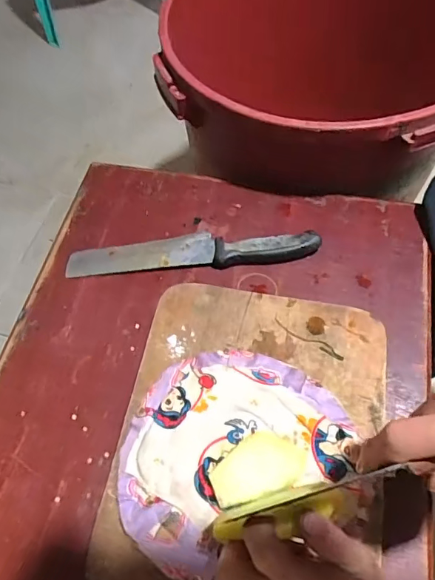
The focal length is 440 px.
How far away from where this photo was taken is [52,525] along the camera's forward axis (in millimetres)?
400

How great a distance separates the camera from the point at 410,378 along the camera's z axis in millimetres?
451

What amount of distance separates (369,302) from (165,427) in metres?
0.261

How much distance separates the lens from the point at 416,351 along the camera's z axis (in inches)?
18.34

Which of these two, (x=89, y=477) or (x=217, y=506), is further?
(x=89, y=477)

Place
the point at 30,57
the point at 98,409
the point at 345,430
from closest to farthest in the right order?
1. the point at 345,430
2. the point at 98,409
3. the point at 30,57

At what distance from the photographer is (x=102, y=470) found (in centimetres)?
42.1

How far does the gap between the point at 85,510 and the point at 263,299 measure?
26.3 centimetres

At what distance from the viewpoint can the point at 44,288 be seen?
20.24 inches

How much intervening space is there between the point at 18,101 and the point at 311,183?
113.4cm

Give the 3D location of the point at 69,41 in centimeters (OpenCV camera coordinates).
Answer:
(-48.2, -81.1, 145.2)

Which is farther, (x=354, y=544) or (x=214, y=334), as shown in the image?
(x=214, y=334)

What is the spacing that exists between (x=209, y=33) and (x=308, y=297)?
610 mm

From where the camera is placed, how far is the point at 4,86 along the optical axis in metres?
1.350

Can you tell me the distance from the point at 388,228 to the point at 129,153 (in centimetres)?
97.7

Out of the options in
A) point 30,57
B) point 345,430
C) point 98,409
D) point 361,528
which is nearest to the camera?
point 361,528

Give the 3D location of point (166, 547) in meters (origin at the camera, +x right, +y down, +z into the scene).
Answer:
(-0.041, 0.209, 0.360)

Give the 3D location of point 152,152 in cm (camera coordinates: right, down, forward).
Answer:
(-19.5, -41.1, 132.4)

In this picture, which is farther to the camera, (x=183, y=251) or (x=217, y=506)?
(x=183, y=251)

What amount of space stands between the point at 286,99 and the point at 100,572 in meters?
0.975

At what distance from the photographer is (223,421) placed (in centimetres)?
40.4

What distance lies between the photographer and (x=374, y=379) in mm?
420

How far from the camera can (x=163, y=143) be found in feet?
4.294
